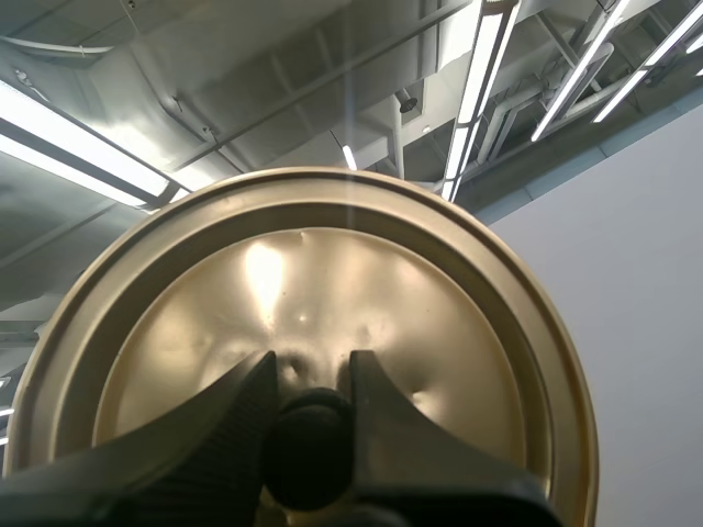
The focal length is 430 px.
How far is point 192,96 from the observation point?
1.549m

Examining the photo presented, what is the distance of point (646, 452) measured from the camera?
34.6cm

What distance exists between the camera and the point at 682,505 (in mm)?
331

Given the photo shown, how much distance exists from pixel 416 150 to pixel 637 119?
1.848 metres

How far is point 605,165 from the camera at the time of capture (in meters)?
0.417

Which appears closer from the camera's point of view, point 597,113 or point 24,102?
point 24,102

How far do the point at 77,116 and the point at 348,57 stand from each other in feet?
3.337

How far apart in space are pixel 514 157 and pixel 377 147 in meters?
1.546

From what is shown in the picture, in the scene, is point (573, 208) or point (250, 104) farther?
point (250, 104)

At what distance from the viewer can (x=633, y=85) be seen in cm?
284.1

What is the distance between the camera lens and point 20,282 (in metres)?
2.095

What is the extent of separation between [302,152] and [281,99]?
1.611 feet

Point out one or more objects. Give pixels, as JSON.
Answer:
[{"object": "dark knob", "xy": [308, 450]}]

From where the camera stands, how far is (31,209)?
1693 mm

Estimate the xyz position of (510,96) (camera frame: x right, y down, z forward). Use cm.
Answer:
(101.3, -110.3, 284.0)

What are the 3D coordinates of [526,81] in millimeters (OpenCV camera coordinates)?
(1117, -1191, 2819)

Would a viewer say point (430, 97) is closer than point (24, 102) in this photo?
No

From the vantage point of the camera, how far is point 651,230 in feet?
1.267
